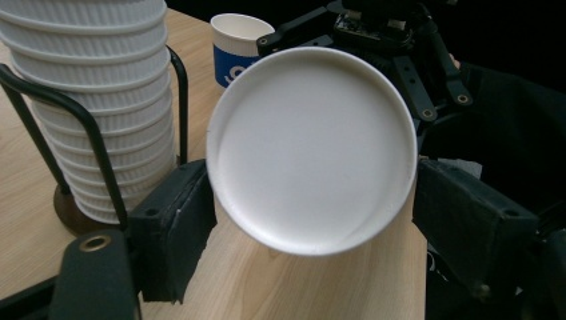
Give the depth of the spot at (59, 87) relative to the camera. ~14.3 centimetres
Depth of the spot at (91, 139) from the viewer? ~15.7 centimetres
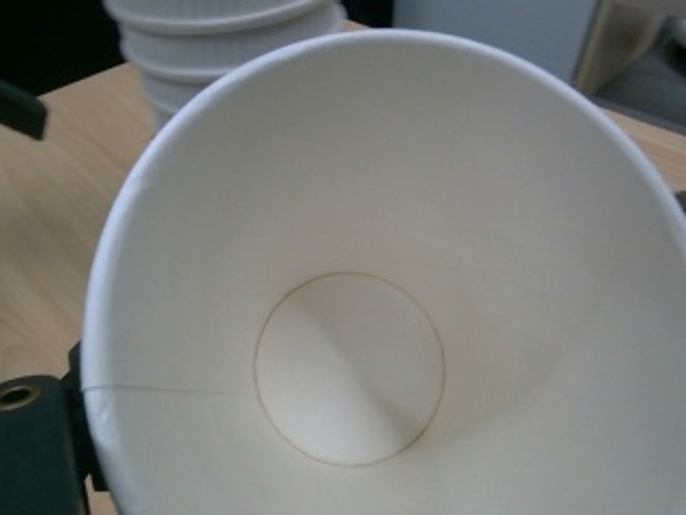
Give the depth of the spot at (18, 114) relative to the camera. ~26.6 centimetres
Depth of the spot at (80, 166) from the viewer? ~39.4 centimetres
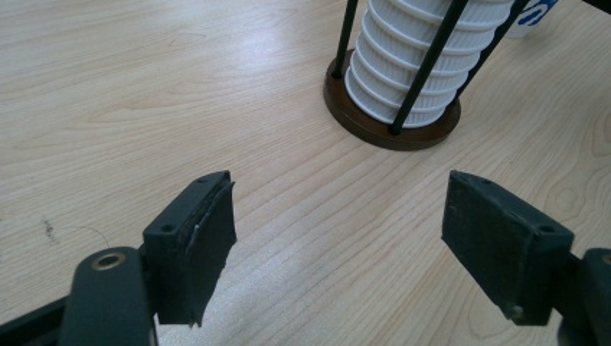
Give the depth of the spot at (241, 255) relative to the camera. ~16.4 centimetres
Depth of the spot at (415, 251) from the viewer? ~18.0 centimetres
